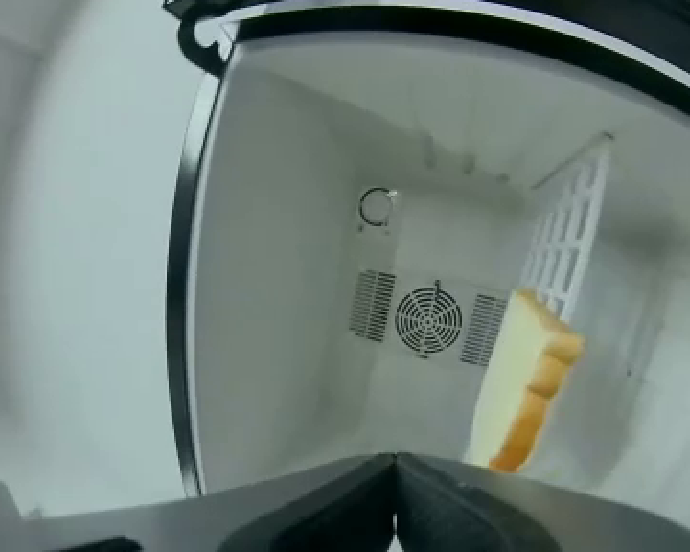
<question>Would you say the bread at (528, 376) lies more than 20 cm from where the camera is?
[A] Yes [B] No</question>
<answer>B</answer>
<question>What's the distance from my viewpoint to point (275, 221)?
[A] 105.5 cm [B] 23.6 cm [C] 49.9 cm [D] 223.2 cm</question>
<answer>B</answer>
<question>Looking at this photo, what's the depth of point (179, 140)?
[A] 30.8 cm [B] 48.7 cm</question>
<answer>B</answer>
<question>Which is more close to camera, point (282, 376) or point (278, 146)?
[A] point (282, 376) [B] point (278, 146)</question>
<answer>B</answer>
